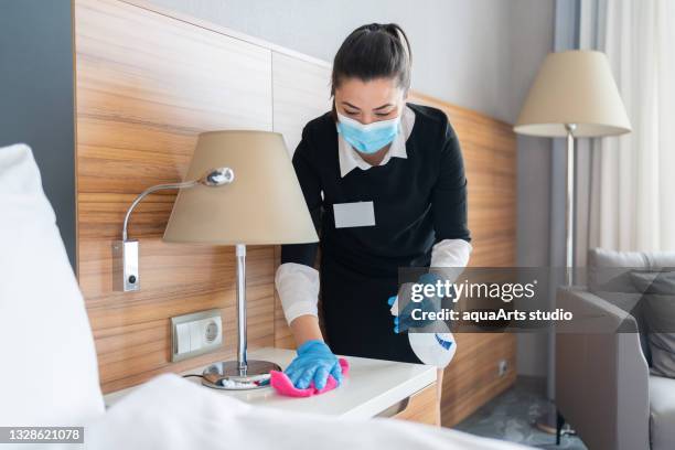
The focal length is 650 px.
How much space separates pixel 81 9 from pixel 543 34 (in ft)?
9.94

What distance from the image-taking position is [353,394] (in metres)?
1.26

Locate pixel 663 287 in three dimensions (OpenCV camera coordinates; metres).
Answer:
(1.14, 0.22, 2.27)

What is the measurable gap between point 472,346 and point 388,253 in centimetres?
134

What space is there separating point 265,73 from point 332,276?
0.60m

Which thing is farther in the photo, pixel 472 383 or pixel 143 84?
pixel 472 383

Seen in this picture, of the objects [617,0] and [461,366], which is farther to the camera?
[617,0]

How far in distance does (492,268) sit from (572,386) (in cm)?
92

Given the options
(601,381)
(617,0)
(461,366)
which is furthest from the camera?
(617,0)

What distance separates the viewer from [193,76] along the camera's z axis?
1483 mm

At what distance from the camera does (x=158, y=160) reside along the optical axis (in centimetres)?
141

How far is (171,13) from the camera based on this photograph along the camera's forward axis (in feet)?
4.64

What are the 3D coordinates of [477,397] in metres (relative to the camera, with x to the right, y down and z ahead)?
(0.66, 0.81, 3.04)

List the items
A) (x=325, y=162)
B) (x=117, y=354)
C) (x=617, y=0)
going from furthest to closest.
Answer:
(x=617, y=0)
(x=325, y=162)
(x=117, y=354)

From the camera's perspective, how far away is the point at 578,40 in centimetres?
351

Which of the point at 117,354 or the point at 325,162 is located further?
the point at 325,162

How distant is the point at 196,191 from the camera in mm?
1277

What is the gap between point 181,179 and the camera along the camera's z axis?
1474 mm

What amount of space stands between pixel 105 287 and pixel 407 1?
188cm

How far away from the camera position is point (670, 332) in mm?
2232

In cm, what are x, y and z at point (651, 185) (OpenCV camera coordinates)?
(160, -20, 329)

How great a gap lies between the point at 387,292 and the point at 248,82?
0.68m

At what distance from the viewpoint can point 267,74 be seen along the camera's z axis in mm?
1691
